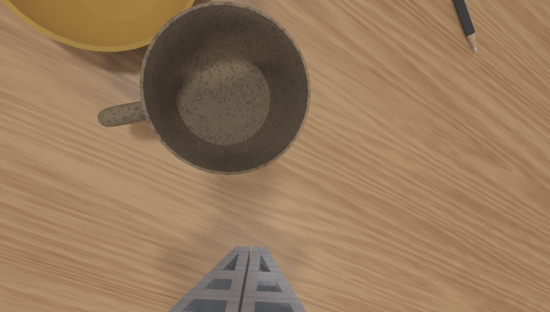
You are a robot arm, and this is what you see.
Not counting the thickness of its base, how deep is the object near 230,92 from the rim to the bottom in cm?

Around 7.3cm

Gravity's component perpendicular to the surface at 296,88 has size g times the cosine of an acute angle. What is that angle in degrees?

Around 89 deg

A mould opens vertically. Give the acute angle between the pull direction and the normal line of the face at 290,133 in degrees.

Around 89 deg

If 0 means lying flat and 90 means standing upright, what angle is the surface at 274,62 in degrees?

Around 85 deg

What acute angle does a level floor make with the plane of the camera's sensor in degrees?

Around 16 deg

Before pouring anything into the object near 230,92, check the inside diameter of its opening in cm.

Around 8.3cm

